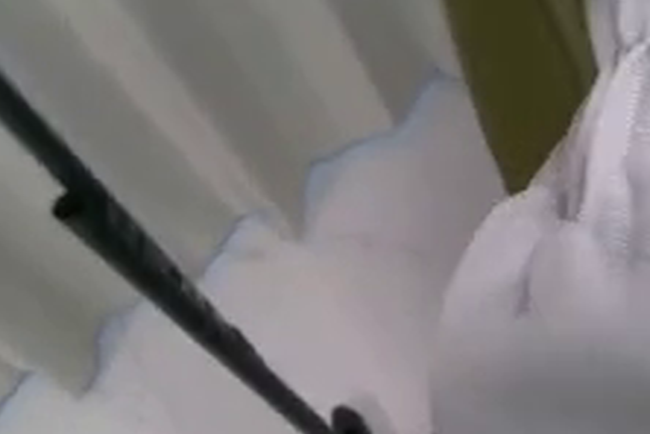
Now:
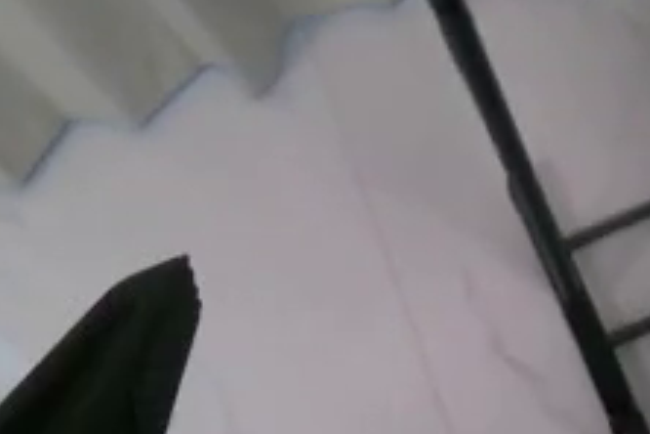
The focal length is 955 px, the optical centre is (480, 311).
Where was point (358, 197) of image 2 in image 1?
out of view
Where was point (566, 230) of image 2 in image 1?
out of view
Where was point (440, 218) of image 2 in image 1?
out of view
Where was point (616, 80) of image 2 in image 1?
[408, 304]
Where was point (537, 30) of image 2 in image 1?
[328, 273]
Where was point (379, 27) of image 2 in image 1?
hidden
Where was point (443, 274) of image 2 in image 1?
out of view
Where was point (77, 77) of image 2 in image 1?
out of view
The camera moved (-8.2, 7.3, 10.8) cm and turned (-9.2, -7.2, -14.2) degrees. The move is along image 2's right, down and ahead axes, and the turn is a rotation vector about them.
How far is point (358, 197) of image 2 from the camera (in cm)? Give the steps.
In image 1: out of view, so can't triangulate
Depth: about 131.2 cm
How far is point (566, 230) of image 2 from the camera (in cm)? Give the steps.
In image 1: out of view, so can't triangulate
Depth: about 122.0 cm
